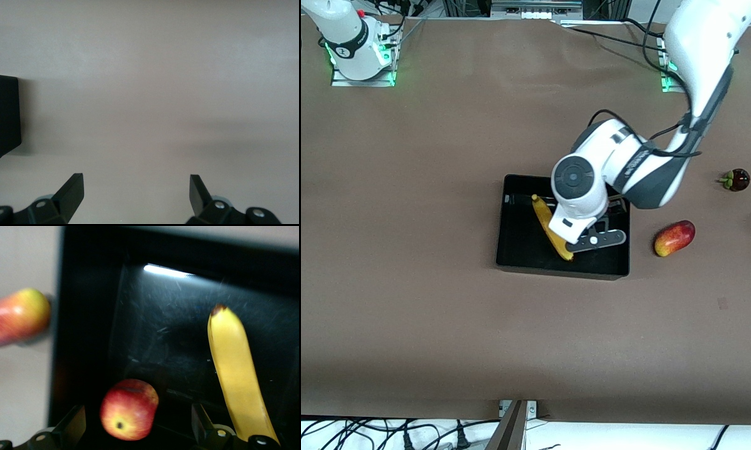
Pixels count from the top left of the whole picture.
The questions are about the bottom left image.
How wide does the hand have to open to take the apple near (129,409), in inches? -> 2.6
